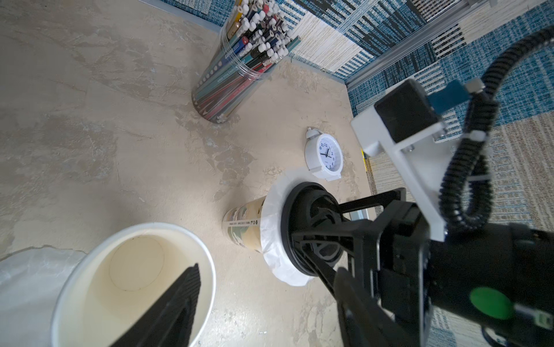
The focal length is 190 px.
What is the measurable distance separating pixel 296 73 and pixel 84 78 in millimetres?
464

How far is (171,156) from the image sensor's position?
311 mm

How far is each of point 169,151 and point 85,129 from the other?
0.10 meters

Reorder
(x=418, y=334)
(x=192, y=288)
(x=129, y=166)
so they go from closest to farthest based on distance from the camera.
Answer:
1. (x=192, y=288)
2. (x=418, y=334)
3. (x=129, y=166)

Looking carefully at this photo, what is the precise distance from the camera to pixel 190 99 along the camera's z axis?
0.35 m

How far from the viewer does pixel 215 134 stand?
1.192 ft

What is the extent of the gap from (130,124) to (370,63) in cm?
73.5

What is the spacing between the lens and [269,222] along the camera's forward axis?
0.639 feet

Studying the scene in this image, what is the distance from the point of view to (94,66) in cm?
28.0

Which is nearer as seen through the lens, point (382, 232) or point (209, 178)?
point (382, 232)

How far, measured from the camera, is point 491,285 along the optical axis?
4.03 inches

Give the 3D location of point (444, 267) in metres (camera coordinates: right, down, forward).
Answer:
(0.106, 0.055, 0.116)

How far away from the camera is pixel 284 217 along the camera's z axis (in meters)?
0.20

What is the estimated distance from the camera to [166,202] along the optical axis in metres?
0.29

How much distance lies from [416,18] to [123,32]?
70.2 centimetres

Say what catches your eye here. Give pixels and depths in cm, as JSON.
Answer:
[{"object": "beige-brown milk tea cup", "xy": [244, 223], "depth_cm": 26.0}, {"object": "leak-proof paper", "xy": [271, 216], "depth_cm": 19.6}, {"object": "red-orange cup", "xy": [132, 285], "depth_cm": 24.7}, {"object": "black lid", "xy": [299, 210], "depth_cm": 19.9}]

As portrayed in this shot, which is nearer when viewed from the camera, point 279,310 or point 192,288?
point 192,288

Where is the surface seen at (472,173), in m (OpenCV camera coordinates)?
(0.120, 0.003, 0.114)
